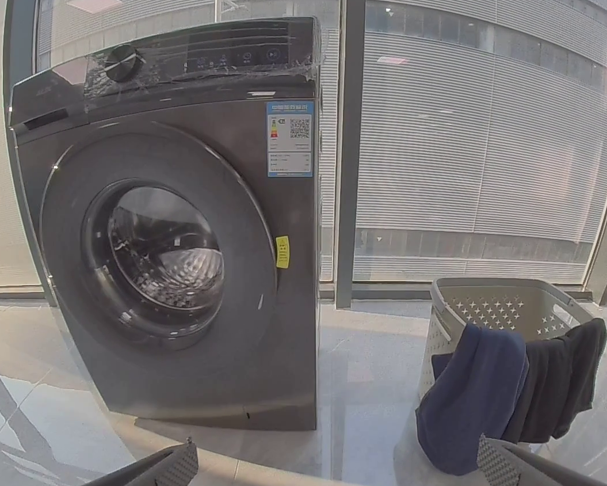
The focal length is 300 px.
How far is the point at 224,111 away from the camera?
0.428 meters

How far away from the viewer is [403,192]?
124.2 cm

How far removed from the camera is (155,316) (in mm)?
580

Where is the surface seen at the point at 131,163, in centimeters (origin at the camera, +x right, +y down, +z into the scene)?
(-28.3, -13.8, 46.6)

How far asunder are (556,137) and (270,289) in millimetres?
1498

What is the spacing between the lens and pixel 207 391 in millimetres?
611

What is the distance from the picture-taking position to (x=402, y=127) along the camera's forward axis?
116.0 cm

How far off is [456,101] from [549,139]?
50.8 centimetres

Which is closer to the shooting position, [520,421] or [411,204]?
[520,421]

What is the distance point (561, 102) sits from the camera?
1.053 m

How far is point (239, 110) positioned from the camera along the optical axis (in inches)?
16.78

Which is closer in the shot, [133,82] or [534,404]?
[133,82]

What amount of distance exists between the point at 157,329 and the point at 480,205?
52.46 inches

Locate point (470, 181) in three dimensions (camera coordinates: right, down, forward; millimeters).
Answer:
(724, -294, 1208)

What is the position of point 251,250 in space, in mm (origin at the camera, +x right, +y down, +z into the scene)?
(-80, 11, 460)

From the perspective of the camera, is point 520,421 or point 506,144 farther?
point 506,144

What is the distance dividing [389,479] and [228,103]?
0.775 m

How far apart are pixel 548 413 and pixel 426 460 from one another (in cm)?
30.5

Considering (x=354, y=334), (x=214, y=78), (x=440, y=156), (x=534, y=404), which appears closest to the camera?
(x=214, y=78)

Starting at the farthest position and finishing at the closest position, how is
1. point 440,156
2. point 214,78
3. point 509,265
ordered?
point 509,265 > point 440,156 > point 214,78

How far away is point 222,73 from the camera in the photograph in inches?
15.82

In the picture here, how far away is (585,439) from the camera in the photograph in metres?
0.491

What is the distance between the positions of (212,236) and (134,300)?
0.254 metres
